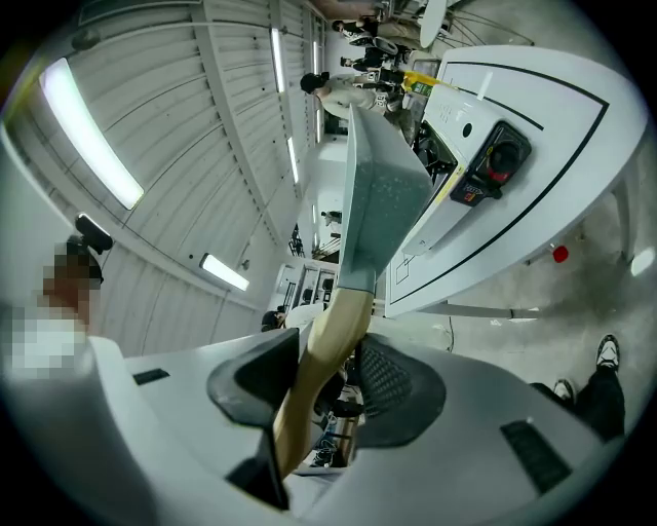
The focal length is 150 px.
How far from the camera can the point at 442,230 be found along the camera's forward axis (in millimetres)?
279

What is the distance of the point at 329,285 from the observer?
3.835 m

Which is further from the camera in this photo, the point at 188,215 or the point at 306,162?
the point at 306,162

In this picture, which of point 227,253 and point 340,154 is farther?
point 340,154

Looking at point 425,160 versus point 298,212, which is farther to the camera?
point 298,212

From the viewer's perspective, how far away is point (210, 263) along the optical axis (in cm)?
168.4

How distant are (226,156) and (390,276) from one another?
2766 mm

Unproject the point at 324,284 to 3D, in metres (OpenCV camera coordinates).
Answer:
(-0.090, 0.617, 3.865)

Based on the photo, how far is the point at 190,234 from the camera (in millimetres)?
1633

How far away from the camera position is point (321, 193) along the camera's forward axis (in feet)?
16.182

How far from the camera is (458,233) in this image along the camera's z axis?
10.51 inches

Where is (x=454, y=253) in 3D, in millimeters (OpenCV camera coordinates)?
(266, -13, 276)

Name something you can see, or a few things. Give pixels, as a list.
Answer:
- wooden handle (318,360)
- pan (375,205)

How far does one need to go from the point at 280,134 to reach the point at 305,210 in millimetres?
2433

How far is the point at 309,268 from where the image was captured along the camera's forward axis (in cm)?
433.0

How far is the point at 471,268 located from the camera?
222 mm

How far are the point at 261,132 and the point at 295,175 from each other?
140.7 centimetres

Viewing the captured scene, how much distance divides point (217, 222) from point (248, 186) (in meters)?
1.001
